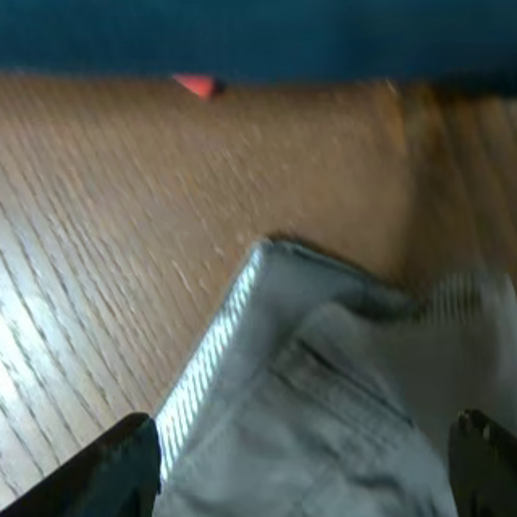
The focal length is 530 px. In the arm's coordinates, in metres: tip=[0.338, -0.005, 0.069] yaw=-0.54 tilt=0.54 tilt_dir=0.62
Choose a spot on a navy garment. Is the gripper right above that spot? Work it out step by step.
Navy garment: pixel (267, 21)
Spot straight below the gripper: (246, 365)
Gap right in the picture ≈ -0.009 m (as if seen from straight overhead; perspective puts the point's pixel right of the landing spot)
Gap up in the picture ≈ 0.076 m
Picture right, in the arm's axes = (cos(yaw), sin(yaw)) = (cos(-0.54), sin(-0.54)) = (0.858, -0.514)
Picture up, in the arm's axes = (-sin(yaw), cos(yaw)) = (0.514, 0.858)
Move = gap right · picture right + gap up · picture up = -0.009 · (0.858, -0.514) + 0.076 · (0.514, 0.858) = (0.031, 0.070) m
Target = tip + move = (0.338, -0.005) + (0.031, 0.070) = (0.369, 0.065) m
Distance to move = √(0.031² + 0.070²) = 0.077 m
Lined up (within 0.02 m)? 0.077 ≥ 0.02, so no
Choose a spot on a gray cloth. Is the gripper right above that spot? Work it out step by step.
Gray cloth: pixel (336, 374)
Spot straight below the gripper: (246, 365)
Gap right in the picture ≈ 0.030 m
Gap up in the picture ≈ -0.003 m
Picture right, in the arm's axes = (cos(yaw), sin(yaw)) = (cos(-0.54), sin(-0.54)) = (0.858, -0.514)
Picture up, in the arm's axes = (-sin(yaw), cos(yaw)) = (0.514, 0.858)
Move = gap right · picture right + gap up · picture up = 0.030 · (0.858, -0.514) + (-0.003) · (0.514, 0.858) = (0.024, -0.018) m
Target = tip + move = (0.338, -0.005) + (0.024, -0.018) = (0.362, -0.023) m
Distance to move = √(0.024² + (-0.018)²) = 0.030 m
Lined up (within 0.02 m)? 0.030 ≥ 0.02, so no
